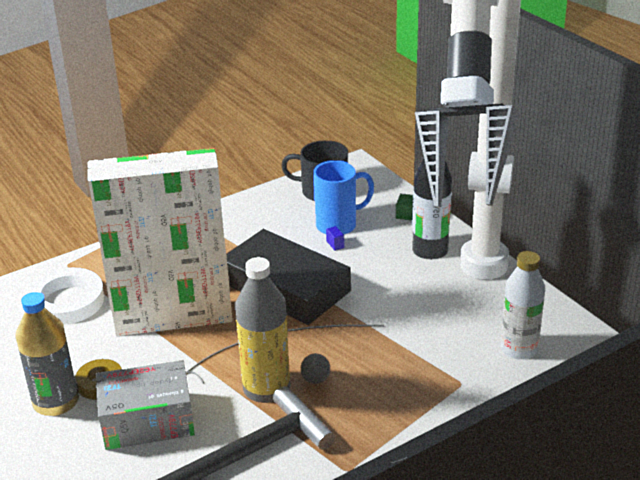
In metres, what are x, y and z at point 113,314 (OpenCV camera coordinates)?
(-0.305, 0.110, 1.587)

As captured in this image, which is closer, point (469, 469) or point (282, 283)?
point (469, 469)

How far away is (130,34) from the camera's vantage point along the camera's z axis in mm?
4393

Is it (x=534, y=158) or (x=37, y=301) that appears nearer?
(x=37, y=301)

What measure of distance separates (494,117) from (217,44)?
3.229 meters

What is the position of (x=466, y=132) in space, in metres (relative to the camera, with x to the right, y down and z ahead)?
(0.270, -0.198, 1.981)

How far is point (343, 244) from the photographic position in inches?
69.99

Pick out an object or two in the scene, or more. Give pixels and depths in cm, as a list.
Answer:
- bottle (262, 334): 141.5 cm

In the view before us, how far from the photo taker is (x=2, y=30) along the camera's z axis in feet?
13.842

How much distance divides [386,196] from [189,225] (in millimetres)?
498

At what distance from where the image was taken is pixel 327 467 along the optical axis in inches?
54.48

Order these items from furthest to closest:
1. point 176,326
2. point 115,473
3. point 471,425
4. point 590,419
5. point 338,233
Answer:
point 338,233
point 176,326
point 115,473
point 590,419
point 471,425

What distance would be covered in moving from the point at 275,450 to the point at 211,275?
0.973 feet

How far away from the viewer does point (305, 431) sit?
1417mm

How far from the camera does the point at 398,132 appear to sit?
144.15 inches

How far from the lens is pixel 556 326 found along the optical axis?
5.262ft

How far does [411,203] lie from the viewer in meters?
1.837

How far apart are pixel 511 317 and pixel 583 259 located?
14.23 inches
